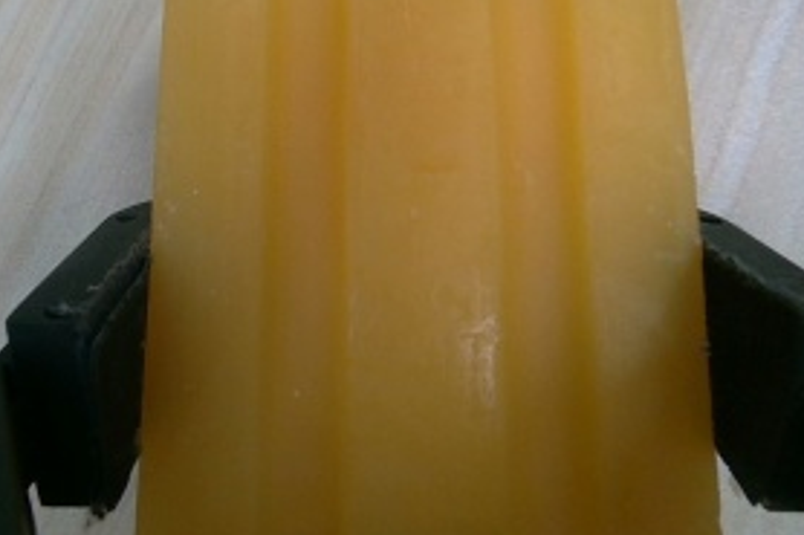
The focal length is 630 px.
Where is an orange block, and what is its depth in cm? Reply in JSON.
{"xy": [420, 241], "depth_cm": 7.1}
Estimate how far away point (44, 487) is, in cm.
6.9
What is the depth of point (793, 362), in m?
0.07
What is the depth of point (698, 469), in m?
0.07
